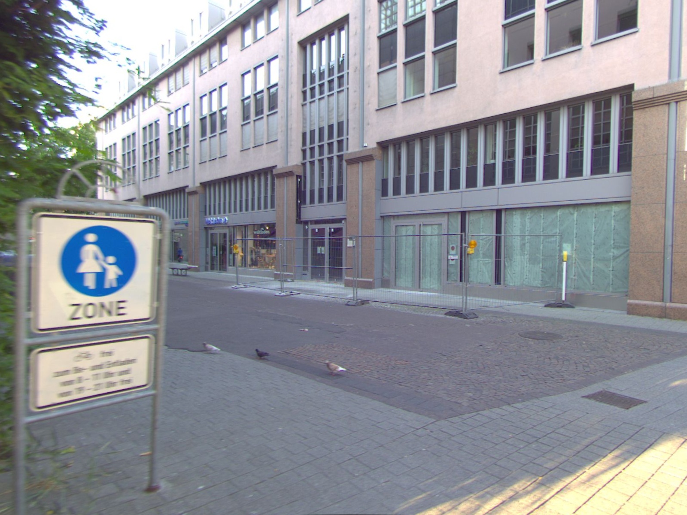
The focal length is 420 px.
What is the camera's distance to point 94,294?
232 cm

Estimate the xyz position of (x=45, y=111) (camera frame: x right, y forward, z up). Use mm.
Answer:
(-1998, 2894, 942)

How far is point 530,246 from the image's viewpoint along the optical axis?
12.9m

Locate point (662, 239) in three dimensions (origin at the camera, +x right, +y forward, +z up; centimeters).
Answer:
(778, 1010, 42)

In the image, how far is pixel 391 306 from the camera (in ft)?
38.2

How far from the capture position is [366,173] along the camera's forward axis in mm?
17080

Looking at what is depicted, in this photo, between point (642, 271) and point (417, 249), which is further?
point (417, 249)

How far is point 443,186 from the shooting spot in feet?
49.1

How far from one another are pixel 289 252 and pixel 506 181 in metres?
11.2

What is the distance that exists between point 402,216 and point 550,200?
5.61m

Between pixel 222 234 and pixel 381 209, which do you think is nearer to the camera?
pixel 381 209

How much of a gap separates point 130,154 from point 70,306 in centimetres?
4018

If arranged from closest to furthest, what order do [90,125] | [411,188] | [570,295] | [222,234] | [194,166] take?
[90,125], [570,295], [411,188], [194,166], [222,234]

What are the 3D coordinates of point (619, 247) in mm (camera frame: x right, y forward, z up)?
(7475, 11243, 250)

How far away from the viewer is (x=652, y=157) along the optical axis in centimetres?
1026

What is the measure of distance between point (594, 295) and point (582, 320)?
2906 millimetres

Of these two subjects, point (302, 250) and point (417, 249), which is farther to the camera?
point (302, 250)

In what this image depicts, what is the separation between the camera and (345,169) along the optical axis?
18036mm

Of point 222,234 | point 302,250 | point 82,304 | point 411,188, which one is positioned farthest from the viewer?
point 222,234

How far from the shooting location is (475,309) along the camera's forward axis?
1098 cm

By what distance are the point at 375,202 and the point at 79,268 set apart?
50.1 feet

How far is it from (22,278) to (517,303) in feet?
39.4

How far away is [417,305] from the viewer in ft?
38.9
